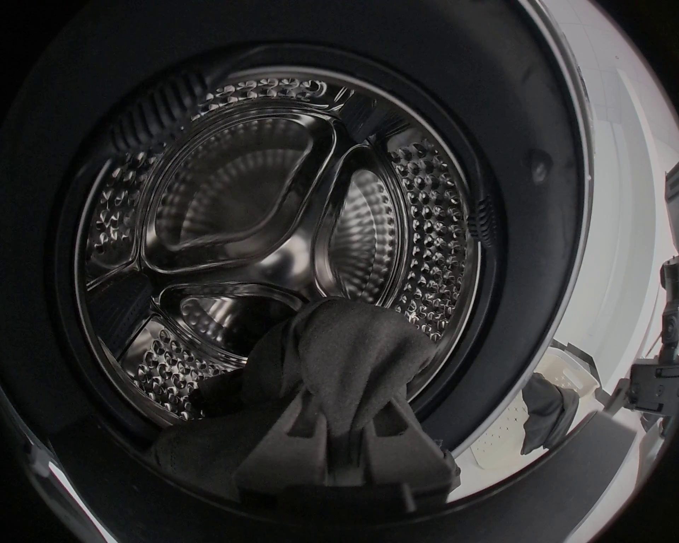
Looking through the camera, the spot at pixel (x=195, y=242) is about 24.0 centimeters away.
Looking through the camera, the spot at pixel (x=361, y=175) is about 31.5 centimeters away.
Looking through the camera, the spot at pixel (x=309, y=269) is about 30.3 centimeters away.
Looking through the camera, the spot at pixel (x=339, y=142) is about 27.1 centimeters away.
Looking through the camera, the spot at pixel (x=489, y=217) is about 9.7 centimeters away.
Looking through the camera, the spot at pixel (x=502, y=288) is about 12.0 centimeters away.
